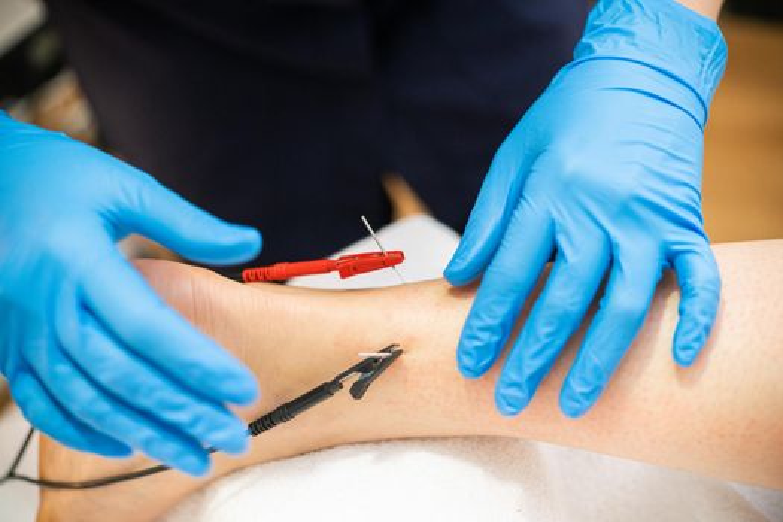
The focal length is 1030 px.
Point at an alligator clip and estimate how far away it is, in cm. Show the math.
Position in the image: (325, 267)
Opposite edges: (237, 278), (404, 257)
Span in pixels = √((404 − 237)² + (278 − 257)²) = 168 px
Actual span ≈ 5.6 cm
Depth = focal length × actual span ÷ span in pixels = 1030 × 5.6 ÷ 168 = 34.3 cm
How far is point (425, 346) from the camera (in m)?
0.35
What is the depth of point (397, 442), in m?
0.35
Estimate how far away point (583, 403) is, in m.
0.32
